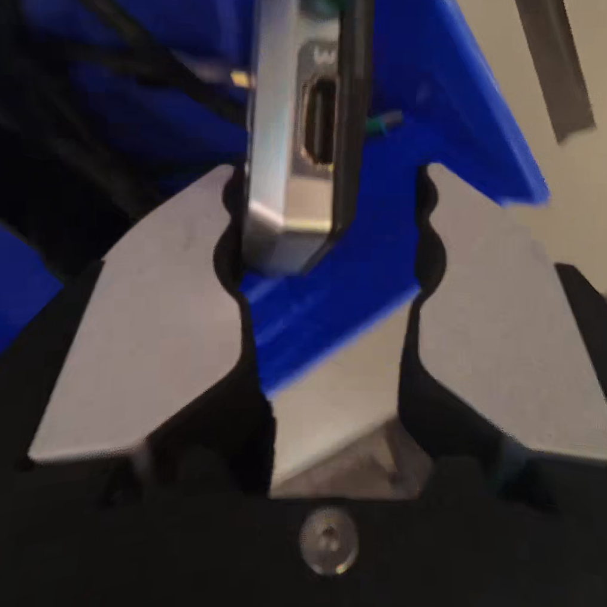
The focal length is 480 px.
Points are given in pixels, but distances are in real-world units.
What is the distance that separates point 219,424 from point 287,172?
3.8cm

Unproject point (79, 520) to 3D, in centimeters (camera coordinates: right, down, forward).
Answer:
(-2.4, 2.2, 6.1)

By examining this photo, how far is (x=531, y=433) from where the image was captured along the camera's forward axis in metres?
0.066

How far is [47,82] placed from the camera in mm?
178

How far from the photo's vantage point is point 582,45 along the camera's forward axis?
222 millimetres

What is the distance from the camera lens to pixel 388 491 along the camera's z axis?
65.51 inches

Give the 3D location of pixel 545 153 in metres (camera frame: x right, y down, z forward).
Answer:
(0.142, -0.089, 0.260)

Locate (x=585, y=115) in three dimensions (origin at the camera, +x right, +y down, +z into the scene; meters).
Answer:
(0.162, -0.108, 0.248)

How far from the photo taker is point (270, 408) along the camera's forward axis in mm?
344

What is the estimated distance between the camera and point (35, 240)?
181mm

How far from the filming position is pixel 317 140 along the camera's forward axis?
0.238 ft

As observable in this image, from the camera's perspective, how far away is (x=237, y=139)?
225 millimetres

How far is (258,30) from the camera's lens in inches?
3.15
